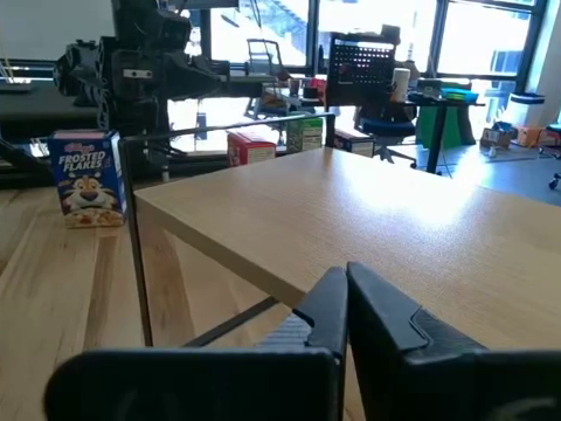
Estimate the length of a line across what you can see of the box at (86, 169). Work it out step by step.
True size ≈ 12.4 cm
Endpoints: (81, 131), (94, 225)
Apparent size = √((94 − 81)² + (225 − 131)²) = 95 px
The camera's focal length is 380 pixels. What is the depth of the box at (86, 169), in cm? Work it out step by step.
Depth = focal length × true size ÷ apparent size = 380 × 12.4 ÷ 95 = 49.6 cm
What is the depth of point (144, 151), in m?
0.692
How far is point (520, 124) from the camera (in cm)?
447.7
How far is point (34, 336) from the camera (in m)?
0.319
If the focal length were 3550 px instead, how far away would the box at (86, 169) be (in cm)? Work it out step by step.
Depth = focal length × true size ÷ apparent size = 3550 × 12.4 ÷ 95 = 463.4 cm
